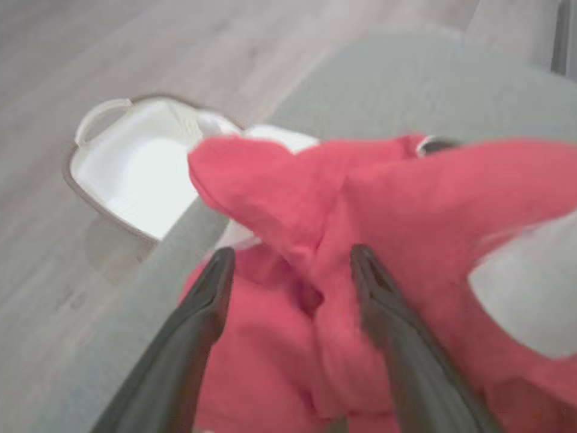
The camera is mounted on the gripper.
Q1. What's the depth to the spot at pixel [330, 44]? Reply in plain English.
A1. The camera sees the spot at pixel [330, 44] at a depth of 87.4 cm.

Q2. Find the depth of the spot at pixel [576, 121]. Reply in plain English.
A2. From the viewpoint of this photo, the spot at pixel [576, 121] is 18.6 cm away.

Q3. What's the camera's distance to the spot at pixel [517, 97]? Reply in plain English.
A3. The spot at pixel [517, 97] lies at roughly 20.1 cm from the camera.

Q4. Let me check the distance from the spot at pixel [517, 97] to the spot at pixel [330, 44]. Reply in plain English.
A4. The Euclidean distance from the spot at pixel [517, 97] to the spot at pixel [330, 44] measures 79.5 cm.

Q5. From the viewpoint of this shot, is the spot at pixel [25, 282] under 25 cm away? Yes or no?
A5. no

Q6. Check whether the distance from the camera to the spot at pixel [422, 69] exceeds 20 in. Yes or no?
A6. no

